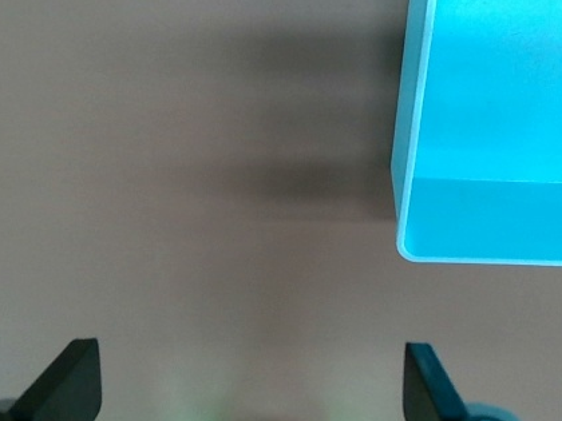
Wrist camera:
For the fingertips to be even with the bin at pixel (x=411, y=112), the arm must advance 5.4 inches.
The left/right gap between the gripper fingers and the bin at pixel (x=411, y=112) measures 3.1 inches right.
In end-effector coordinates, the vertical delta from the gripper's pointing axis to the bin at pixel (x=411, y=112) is 3.0 inches up.
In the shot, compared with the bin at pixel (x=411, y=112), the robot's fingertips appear lower.
